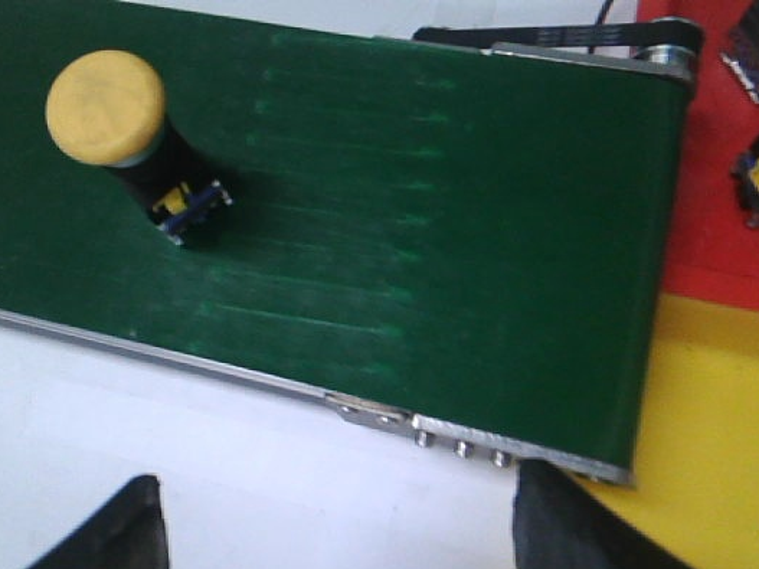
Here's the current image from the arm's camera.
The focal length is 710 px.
### Please check if the yellow button's width goes beyond 0.83 inches.
1) No 2) Yes
2

